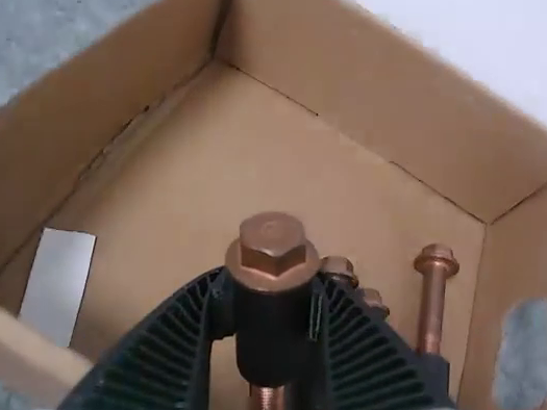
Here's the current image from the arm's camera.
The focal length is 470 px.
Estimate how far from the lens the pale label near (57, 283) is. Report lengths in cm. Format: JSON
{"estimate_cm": 17.1}

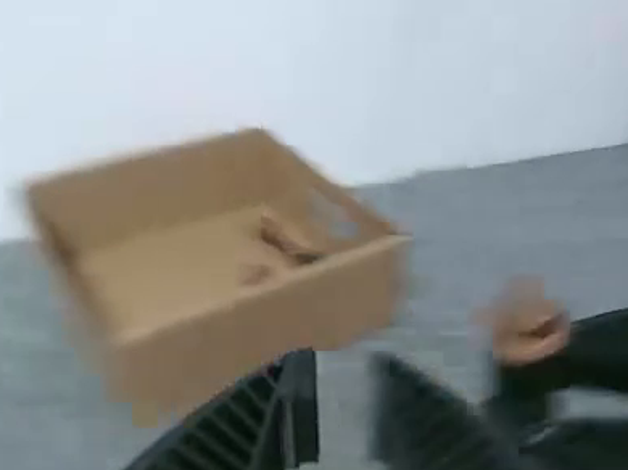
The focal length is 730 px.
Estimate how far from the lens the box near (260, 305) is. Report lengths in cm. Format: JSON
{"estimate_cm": 40.5}

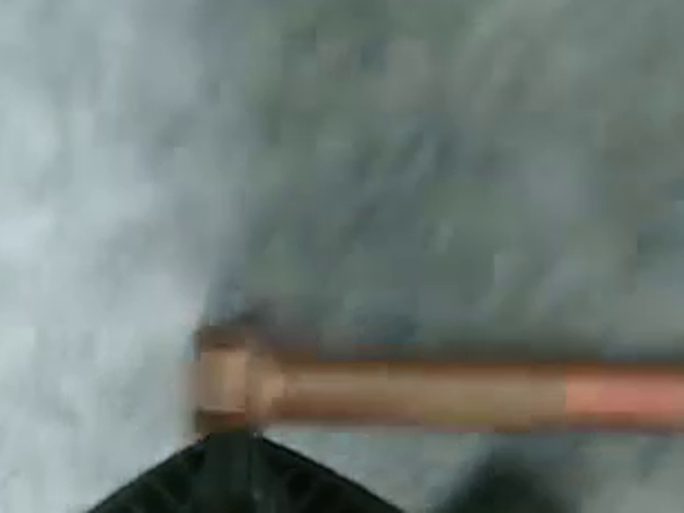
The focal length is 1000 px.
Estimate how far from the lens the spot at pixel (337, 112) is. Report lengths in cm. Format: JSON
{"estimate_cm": 12.4}

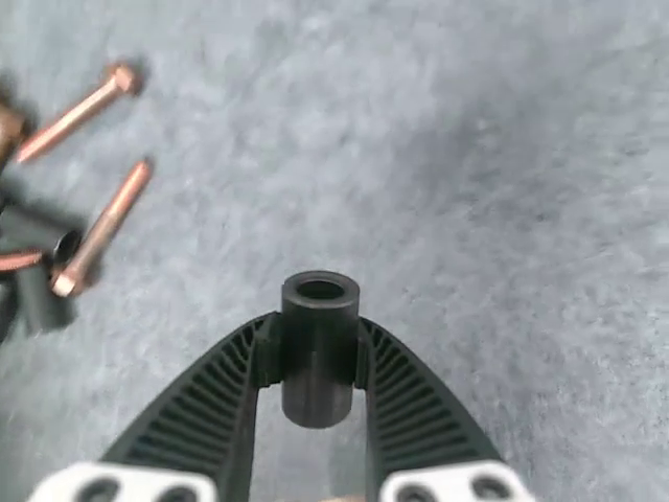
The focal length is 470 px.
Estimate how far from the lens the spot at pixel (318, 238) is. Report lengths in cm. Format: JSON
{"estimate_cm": 24.5}

